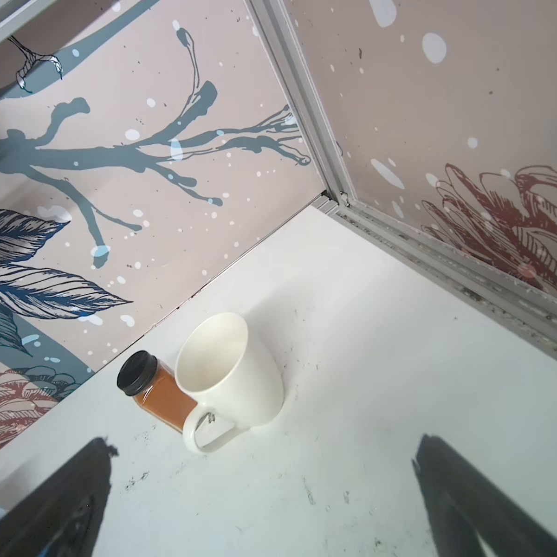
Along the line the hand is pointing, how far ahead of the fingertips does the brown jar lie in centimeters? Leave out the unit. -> 17.7
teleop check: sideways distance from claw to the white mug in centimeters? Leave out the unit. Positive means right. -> -2.3
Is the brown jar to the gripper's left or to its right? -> left
